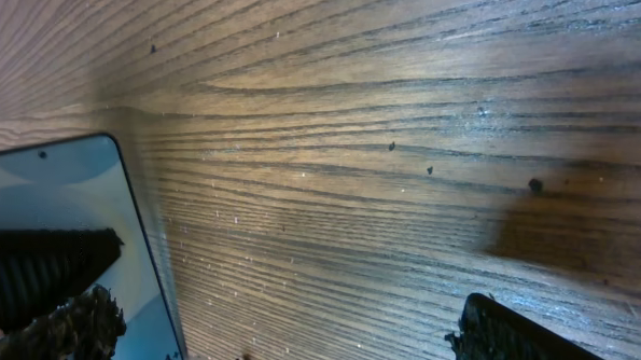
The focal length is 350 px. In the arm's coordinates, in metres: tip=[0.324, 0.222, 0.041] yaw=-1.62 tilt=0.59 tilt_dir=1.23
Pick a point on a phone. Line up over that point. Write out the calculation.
Phone: pixel (53, 187)
Spot straight below the gripper: (364, 242)
Gap right in the image ≈ -0.130 m
Gap up in the image ≈ 0.015 m
Image right, in the arm's axes = (cos(yaw), sin(yaw)) = (cos(-1.62), sin(-1.62)) = (-0.049, -0.999)
Image up, in the arm's axes = (-sin(yaw), cos(yaw)) = (0.999, -0.049)
Move = gap right · image right + gap up · image up = -0.130 · (-0.049, -0.999) + 0.015 · (0.999, -0.049) = (0.021, 0.129) m
Goal = tip + move = (0.324, 0.222) + (0.021, 0.129) = (0.345, 0.351) m
Length of the move = √(0.021² + 0.129²) = 0.131 m
Lined up to begin with (within 0.02 m)? 0.131 ≥ 0.02, so no
